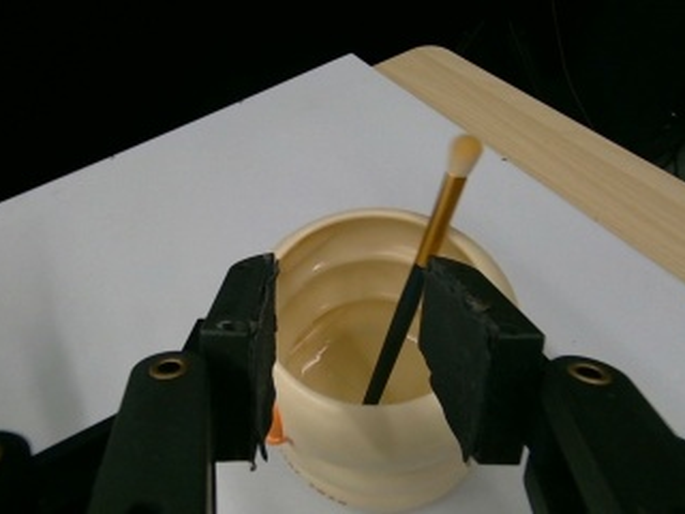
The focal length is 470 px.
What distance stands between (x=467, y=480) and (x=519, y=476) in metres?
0.02

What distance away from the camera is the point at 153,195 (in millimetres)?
354

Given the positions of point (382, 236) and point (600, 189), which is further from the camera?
point (600, 189)

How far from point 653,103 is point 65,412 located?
134.9 cm

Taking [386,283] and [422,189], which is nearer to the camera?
[386,283]

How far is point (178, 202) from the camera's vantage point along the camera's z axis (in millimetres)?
347

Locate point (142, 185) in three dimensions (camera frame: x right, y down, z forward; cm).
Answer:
(-16.1, -5.8, 36.2)

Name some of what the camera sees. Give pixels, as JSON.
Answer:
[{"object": "brush", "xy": [418, 275]}]

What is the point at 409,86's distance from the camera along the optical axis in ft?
1.48

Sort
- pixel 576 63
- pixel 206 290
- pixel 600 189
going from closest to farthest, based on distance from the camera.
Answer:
1. pixel 206 290
2. pixel 600 189
3. pixel 576 63

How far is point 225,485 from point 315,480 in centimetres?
5.7

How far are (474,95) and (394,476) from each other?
1.211ft

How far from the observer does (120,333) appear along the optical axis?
0.911ft

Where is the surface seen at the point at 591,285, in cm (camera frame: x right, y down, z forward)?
(14.1, 1.6, 27.6)

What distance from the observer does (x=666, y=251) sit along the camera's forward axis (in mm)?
314

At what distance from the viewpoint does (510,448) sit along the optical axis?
0.254 feet

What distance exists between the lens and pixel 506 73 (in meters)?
1.29

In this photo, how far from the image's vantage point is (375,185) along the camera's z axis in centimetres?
34.2
